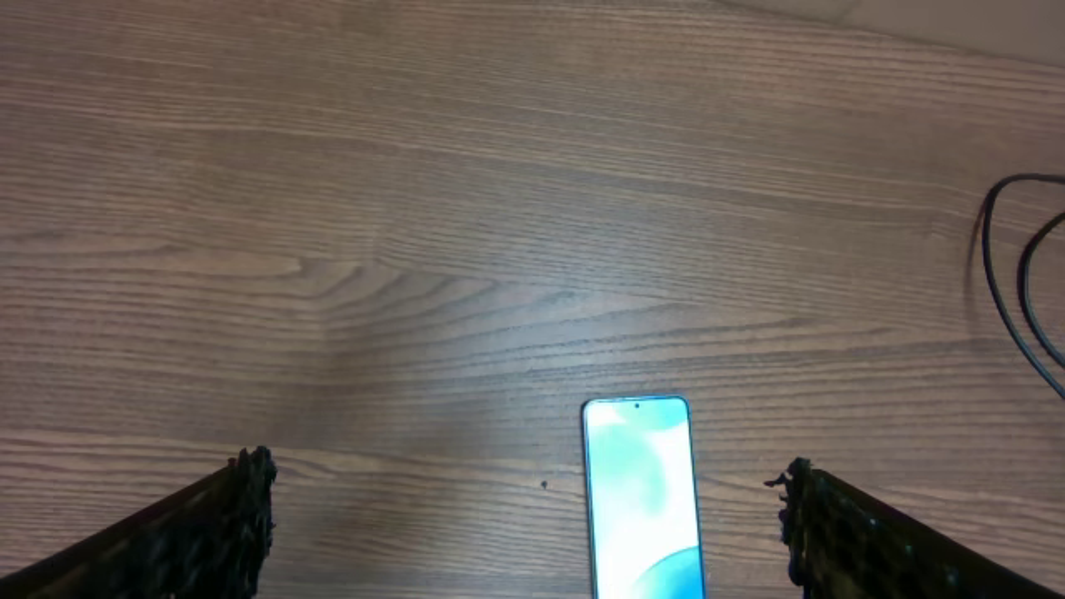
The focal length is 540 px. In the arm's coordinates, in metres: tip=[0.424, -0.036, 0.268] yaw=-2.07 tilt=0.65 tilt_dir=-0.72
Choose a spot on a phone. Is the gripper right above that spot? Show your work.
Phone: at (638, 426)
Where the gripper would land: (463, 423)
Error right in the image ≈ 0.117 m
Error up in the image ≈ -0.002 m
Image right, in the arm's axes = (cos(yaw), sin(yaw)) = (cos(-2.07), sin(-2.07)) = (-0.479, -0.878)
Image up, in the arm's axes = (-sin(yaw), cos(yaw)) = (0.878, -0.479)
Move = error right · image right + error up · image up = 0.117 · (-0.479, -0.878) + (-0.002) · (0.878, -0.479) = (-0.058, -0.102) m
Target = tip + move = (0.424, -0.036) + (-0.058, -0.102) = (0.366, -0.138) m
Distance to move = √((-0.058)² + (-0.102)²) = 0.117 m
Lined up (within 0.02 m)? 0.117 ≥ 0.02, so no
